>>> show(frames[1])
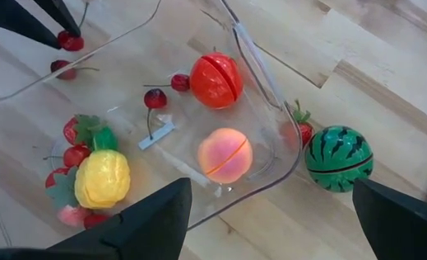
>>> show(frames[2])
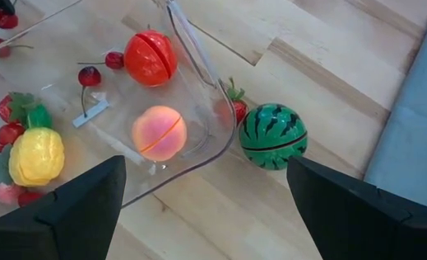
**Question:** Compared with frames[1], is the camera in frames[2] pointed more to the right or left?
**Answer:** Right

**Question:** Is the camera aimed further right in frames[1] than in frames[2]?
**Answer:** No

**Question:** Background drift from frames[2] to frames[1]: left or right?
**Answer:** Right

